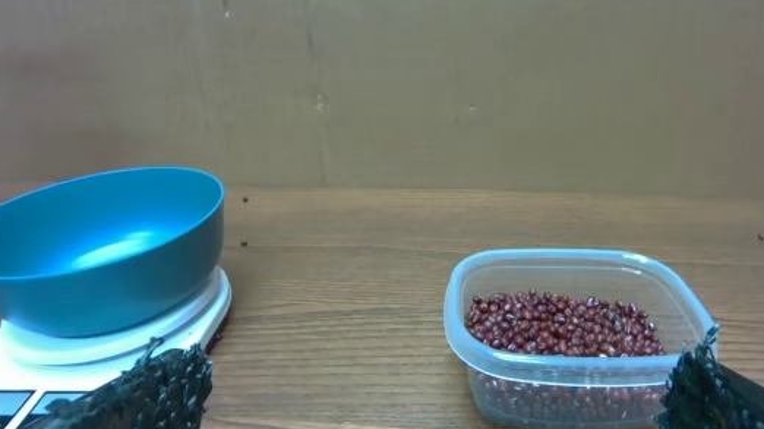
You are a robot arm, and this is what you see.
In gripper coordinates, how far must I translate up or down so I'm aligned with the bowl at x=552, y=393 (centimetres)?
down by 13.3

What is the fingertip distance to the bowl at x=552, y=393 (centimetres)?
19.0

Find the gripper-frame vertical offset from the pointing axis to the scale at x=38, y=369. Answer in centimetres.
down by 15.6

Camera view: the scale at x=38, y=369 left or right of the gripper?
left

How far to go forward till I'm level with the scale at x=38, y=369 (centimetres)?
15.9

